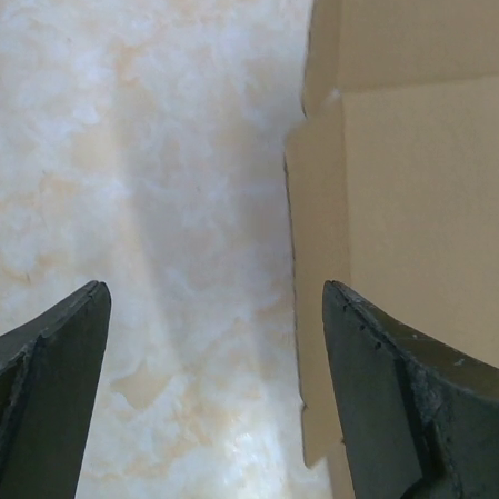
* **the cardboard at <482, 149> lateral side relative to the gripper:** right
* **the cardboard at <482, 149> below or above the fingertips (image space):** above
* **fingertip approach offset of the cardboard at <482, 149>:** 10 cm
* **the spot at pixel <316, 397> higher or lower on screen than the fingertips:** lower
